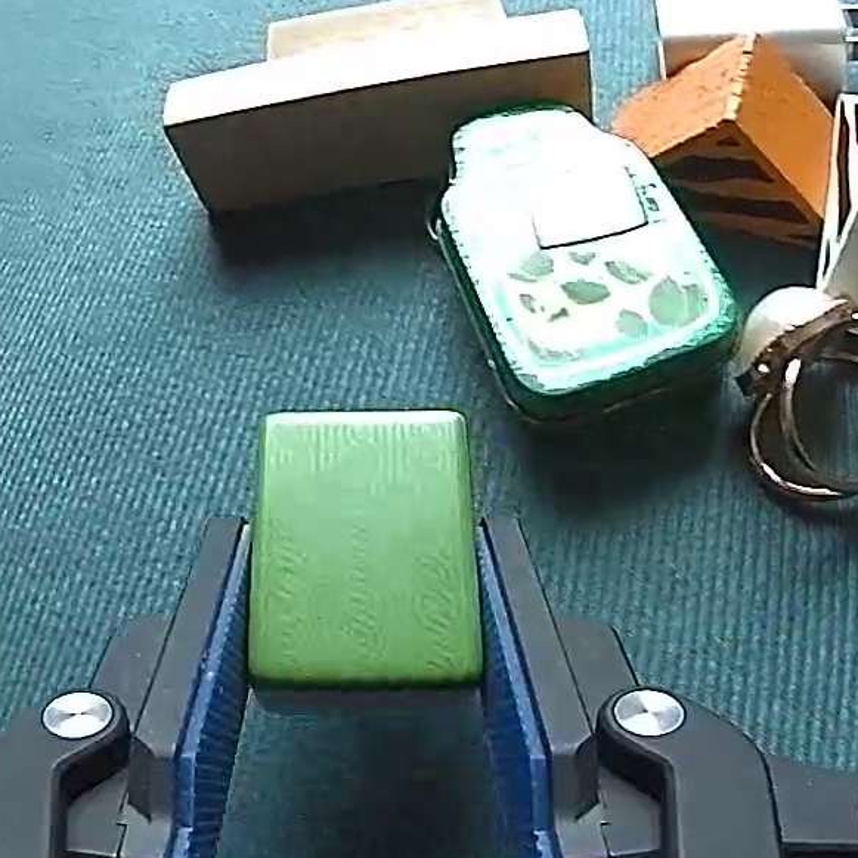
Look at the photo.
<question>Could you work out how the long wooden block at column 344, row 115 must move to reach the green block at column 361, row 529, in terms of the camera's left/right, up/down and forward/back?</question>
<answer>right by 0.2in, down by 2.6in and back by 2.8in</answer>
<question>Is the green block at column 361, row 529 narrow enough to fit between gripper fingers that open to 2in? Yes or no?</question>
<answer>yes</answer>
